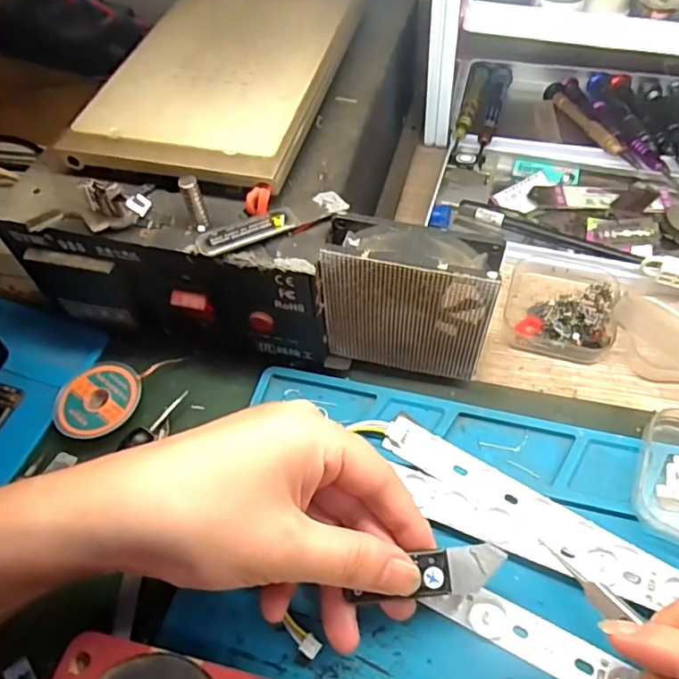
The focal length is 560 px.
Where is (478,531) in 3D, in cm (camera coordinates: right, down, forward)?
(6.4, 8.8, 25.0)

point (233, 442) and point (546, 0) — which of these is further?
point (546, 0)

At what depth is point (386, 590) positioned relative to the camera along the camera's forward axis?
0.720 feet

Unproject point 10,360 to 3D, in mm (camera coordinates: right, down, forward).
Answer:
(-189, 12, 329)

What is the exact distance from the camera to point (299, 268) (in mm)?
244

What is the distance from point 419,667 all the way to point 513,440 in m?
0.115

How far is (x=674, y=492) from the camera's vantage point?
10.11 inches

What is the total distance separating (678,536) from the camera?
0.246 metres

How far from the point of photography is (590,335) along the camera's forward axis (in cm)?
30.7

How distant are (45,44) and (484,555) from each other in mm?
477

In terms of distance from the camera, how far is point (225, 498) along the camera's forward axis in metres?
0.194

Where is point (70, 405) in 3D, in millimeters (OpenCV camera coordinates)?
(-142, 35, 300)

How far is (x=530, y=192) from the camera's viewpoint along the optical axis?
0.373m

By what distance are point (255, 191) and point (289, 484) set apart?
13.4cm

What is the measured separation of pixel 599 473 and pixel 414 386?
0.103 metres

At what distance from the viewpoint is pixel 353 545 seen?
0.213 meters

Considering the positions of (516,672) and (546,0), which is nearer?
(516,672)

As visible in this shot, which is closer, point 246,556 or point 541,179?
point 246,556

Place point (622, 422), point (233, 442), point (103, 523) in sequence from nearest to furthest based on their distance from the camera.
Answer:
point (103, 523)
point (233, 442)
point (622, 422)

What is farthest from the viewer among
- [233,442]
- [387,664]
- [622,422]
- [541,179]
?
[541,179]

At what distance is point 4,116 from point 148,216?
22.5 cm

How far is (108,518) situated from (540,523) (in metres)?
0.181

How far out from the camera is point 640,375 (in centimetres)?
30.2
